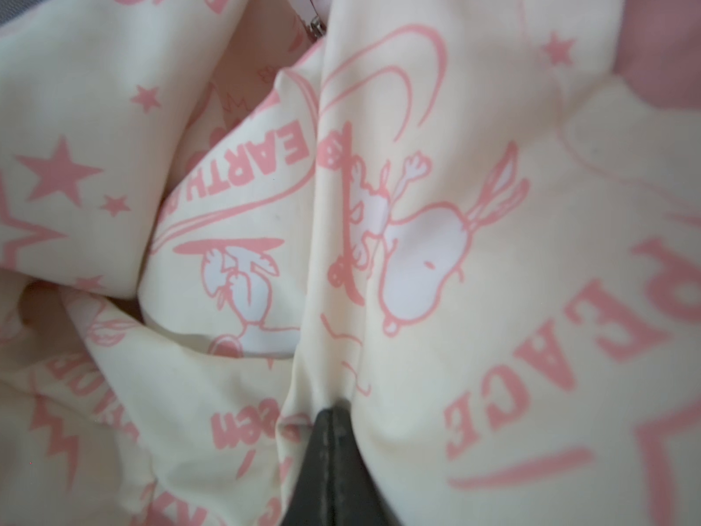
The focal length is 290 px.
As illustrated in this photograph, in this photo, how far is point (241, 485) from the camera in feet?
0.356

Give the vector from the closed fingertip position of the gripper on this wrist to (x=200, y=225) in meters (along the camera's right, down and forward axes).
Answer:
(-0.047, -0.061, 0.001)

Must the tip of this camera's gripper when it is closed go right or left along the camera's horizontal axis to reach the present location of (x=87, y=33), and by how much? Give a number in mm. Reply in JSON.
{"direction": "left", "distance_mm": 69}

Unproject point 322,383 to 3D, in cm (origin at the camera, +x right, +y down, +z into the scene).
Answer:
(-1.0, 3.7, 9.7)

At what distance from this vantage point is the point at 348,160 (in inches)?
3.35

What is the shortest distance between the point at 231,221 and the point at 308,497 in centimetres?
7.5

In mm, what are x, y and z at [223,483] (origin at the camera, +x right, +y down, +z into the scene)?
(-48, 78, 109)

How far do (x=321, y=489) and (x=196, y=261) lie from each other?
0.246 ft

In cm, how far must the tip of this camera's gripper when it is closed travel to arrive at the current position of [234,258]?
6.2

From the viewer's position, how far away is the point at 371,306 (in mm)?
91

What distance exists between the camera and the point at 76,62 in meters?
0.076

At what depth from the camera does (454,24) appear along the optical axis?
0.240 feet

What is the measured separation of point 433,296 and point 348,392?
0.044m

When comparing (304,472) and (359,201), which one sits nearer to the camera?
(304,472)

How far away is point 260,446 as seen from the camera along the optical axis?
4.35 inches

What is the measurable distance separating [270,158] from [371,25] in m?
0.045

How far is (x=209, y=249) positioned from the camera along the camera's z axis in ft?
0.322

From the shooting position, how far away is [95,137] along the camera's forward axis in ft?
0.263

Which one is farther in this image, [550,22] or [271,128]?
[271,128]

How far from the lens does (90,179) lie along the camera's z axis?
82mm

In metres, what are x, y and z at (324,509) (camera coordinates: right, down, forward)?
(-0.005, 0.047, 0.060)

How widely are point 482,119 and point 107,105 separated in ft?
0.333
